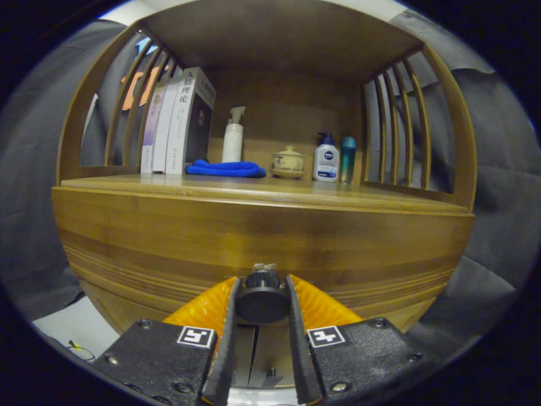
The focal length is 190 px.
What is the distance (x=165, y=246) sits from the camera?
13.2 cm

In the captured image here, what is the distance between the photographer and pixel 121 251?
0.431 feet

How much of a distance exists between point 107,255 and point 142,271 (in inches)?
1.88

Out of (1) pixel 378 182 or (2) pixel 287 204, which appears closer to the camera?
(2) pixel 287 204

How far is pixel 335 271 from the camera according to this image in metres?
0.140

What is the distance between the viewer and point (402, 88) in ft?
0.803

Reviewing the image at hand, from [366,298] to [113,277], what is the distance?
265mm

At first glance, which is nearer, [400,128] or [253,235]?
[253,235]

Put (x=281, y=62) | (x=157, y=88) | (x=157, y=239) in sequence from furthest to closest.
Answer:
(x=281, y=62), (x=157, y=88), (x=157, y=239)

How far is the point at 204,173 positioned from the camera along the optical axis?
329 mm

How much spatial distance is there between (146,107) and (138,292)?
1.270 feet

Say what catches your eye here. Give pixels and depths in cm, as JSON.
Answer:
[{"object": "countertop", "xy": [296, 192], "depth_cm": 14.3}, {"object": "drawer", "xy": [214, 248], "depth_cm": 13.3}, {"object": "small lidded cup", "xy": [289, 161], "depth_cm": 40.5}, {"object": "folded blue cloth", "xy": [226, 169], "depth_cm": 33.9}, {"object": "white pump bottle", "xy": [233, 136], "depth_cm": 41.6}, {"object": "round dark knob", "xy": [262, 299], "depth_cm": 10.1}]

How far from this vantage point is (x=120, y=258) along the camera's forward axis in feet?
0.434

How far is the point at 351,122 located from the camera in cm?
46.0

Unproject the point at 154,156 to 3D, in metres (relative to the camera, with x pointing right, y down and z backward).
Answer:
(-0.226, -0.104, -0.312)

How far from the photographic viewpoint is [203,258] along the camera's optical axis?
0.441 ft

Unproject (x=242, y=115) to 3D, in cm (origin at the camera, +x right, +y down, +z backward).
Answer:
(-7.2, -26.2, -44.9)

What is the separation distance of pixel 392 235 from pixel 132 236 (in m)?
0.222
